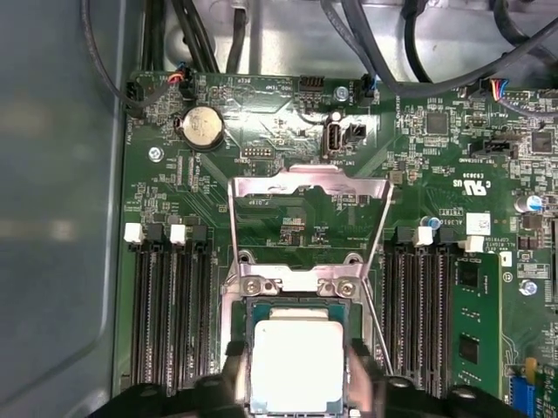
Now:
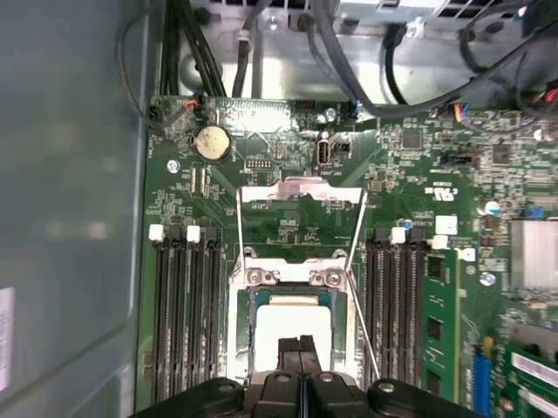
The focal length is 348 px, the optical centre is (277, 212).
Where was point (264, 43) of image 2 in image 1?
[264, 12]
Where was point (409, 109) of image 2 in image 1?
[435, 87]
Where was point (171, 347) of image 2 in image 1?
[152, 369]
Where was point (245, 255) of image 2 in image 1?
[241, 260]
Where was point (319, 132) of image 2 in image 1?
[329, 114]
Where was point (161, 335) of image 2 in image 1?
[141, 355]
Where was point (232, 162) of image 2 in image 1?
[225, 149]
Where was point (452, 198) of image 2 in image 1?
[484, 193]
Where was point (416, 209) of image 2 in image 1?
[442, 205]
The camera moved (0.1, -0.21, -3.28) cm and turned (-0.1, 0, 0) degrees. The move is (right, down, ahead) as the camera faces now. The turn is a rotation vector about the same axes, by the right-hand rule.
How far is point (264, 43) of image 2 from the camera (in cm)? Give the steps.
Same point in image 1: (264, 12)
Lens distortion: small
With the camera's turn undone = (264, 12) rotated by (0.1, 0, 0) degrees = (264, 11)
Shift in y = 11 − 43 = -32 px
Pixels from centre = 11 − 212 = -201 px
Depth = (focal length × move down − pixels from centre × move ahead) / shift = (348 × (-0.21) − (-201) × (-3.28)) / (-32) = (-73.08 − 659.28) / (-32) = -732.36 / (-32) = 22.9 cm
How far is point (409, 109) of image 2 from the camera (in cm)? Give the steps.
Same point in image 1: (435, 87)
Lens distortion: small
With the camera's turn undone = (435, 87) rotated by (0.1, 0, 0) degrees = (435, 86)
Shift in x = 435 − 409 = 26 px
Pixels from centre = 435 − 277 = 158 px
Depth = (focal length × move right − pixels from centre × move ahead) / shift = (348 × 0.1 − 158 × (-3.28)) / 26 = (34.8 − (-518.24)) / 26 = 553.04 / 26 = 21.3 cm
